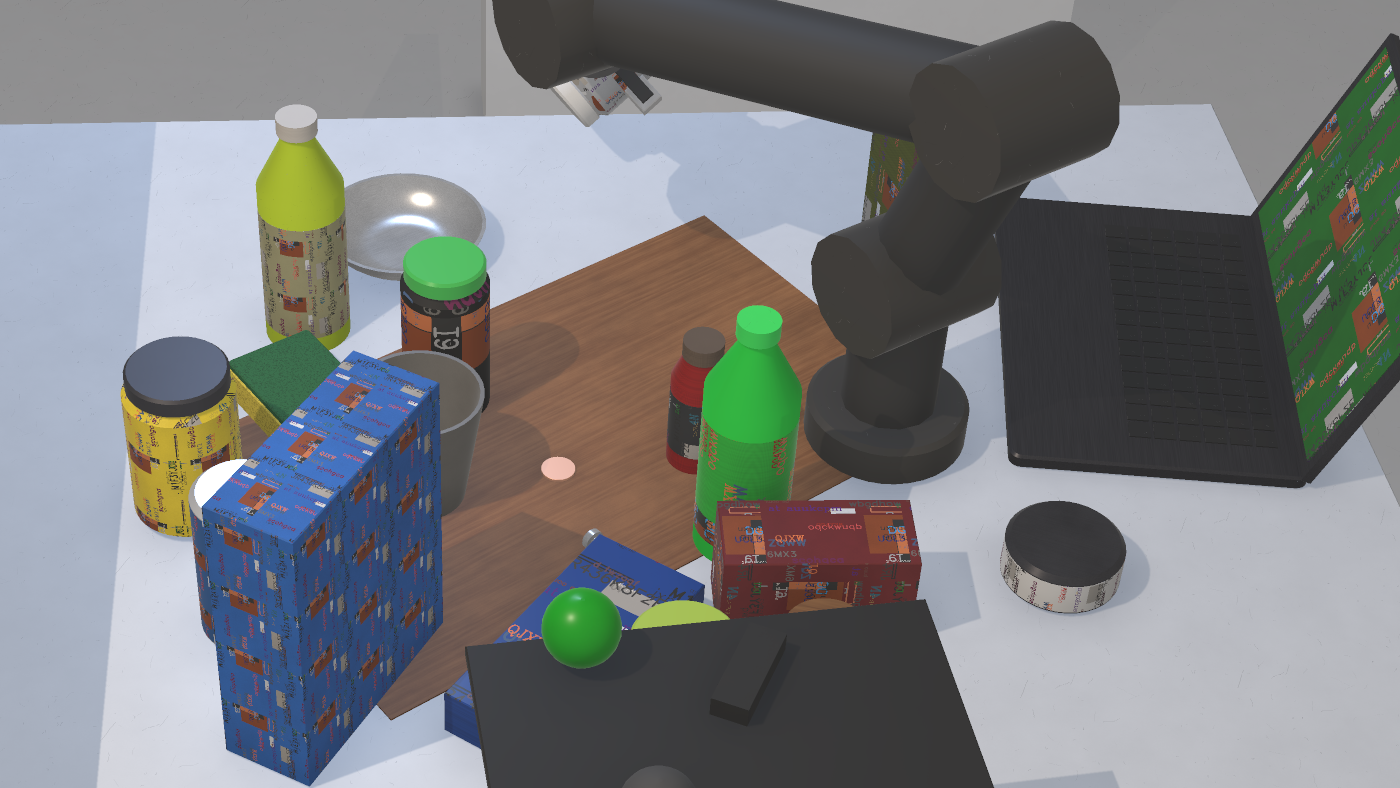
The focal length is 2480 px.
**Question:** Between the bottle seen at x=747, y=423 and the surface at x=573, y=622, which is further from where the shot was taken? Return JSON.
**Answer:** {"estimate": "bottle seen at x=747, y=423"}

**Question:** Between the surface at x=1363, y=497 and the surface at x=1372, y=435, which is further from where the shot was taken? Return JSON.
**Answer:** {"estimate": "surface at x=1372, y=435"}

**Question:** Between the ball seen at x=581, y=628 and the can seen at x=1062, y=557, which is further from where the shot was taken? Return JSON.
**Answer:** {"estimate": "can"}

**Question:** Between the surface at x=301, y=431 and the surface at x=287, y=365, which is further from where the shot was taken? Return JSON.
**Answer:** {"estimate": "surface at x=287, y=365"}

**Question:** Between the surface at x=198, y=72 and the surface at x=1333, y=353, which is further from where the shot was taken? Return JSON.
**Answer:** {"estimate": "surface at x=198, y=72"}

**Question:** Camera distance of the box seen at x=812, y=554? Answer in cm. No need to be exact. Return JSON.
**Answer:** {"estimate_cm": 165}

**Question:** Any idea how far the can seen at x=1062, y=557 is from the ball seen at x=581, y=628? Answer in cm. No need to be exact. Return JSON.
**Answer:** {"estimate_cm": 48}

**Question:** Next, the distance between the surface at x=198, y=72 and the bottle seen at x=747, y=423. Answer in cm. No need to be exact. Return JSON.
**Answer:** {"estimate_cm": 212}

